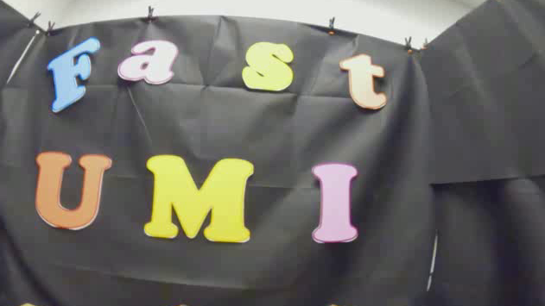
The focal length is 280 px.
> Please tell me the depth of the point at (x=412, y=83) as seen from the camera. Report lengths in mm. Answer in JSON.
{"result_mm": 1064}
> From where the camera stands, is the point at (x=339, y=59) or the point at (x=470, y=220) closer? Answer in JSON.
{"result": "point at (x=470, y=220)"}
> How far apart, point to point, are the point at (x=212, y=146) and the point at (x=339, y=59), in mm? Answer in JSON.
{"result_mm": 658}
